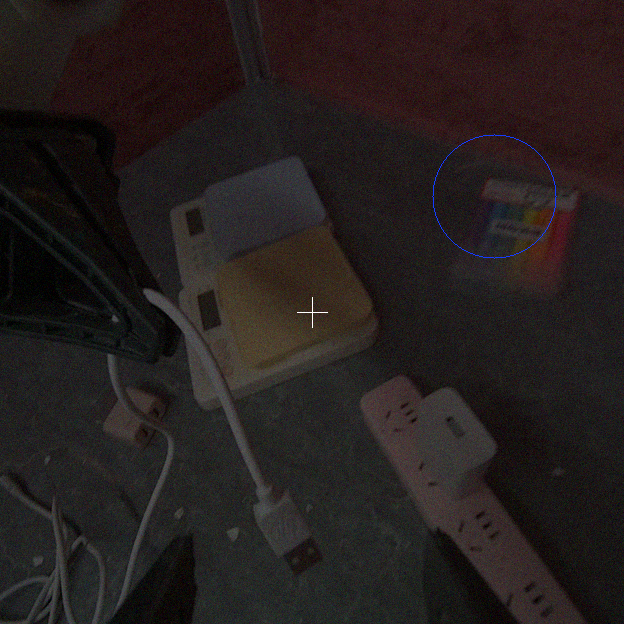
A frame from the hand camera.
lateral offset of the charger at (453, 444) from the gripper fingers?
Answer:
85 mm right
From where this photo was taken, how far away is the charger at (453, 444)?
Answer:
237 mm
